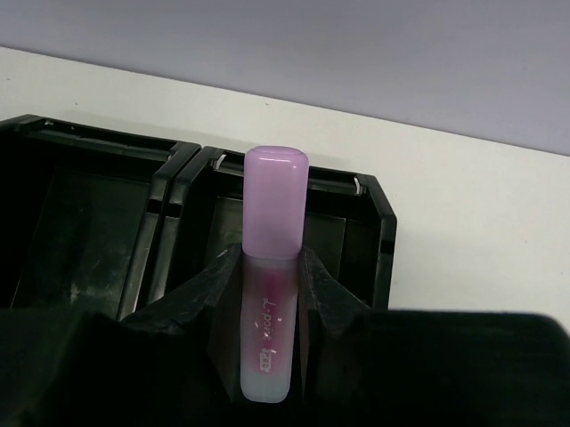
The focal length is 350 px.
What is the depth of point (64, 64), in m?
0.28
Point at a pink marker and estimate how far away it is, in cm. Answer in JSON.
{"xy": [276, 171], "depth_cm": 13.2}
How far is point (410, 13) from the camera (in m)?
0.20
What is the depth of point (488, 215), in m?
0.27
